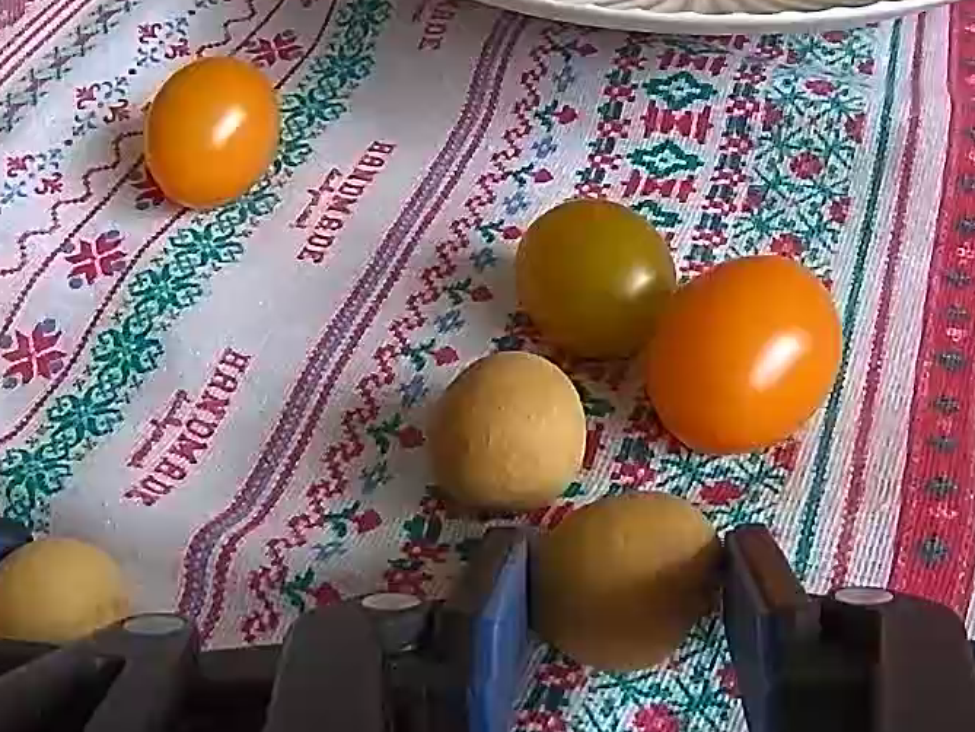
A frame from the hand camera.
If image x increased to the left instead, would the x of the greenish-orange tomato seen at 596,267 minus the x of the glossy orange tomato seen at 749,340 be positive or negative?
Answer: positive
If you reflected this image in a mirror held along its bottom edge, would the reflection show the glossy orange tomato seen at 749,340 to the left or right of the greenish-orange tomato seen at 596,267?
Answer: right
